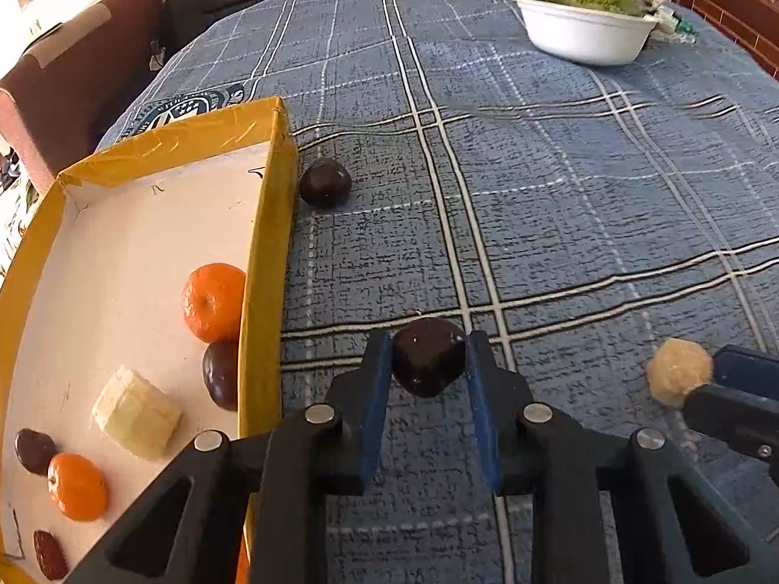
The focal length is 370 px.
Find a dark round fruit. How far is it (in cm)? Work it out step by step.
Pixel: (428, 346)
Opposite edges: (428, 317), (428, 397)
Apparent size = 397 - 317 = 80 px
Actual size ≈ 2.8 cm
Depth = focal length · actual size / apparent size = 370 · 2.8 / 80 = 12.9 cm
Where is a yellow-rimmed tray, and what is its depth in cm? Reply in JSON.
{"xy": [192, 193], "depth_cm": 22.0}
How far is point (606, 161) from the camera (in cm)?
22.1
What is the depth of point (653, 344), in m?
0.14
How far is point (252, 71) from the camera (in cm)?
34.4
